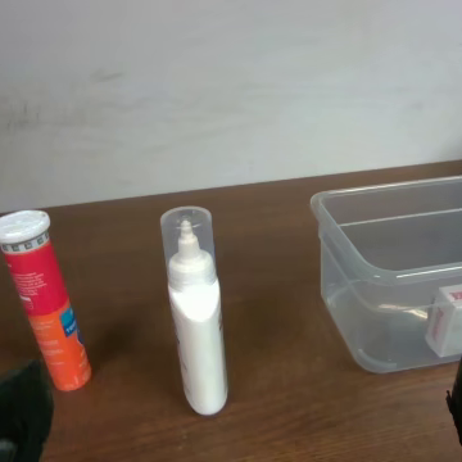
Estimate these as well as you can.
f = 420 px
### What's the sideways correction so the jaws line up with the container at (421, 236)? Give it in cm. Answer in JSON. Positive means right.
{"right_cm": 16.0}

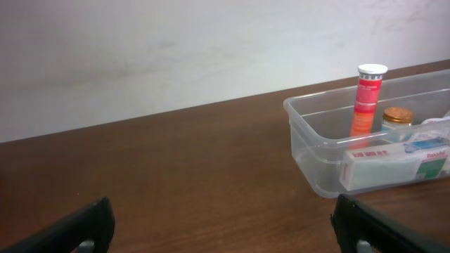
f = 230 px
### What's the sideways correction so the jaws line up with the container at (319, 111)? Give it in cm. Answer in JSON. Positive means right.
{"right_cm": 15.1}

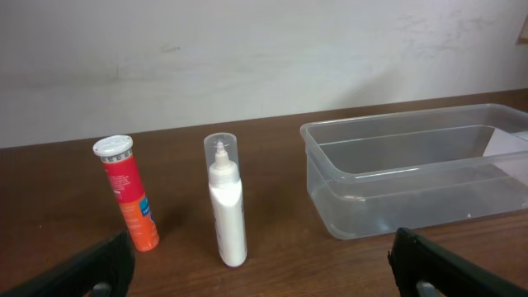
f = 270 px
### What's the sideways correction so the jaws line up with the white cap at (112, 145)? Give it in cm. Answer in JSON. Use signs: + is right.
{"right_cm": -14.2}

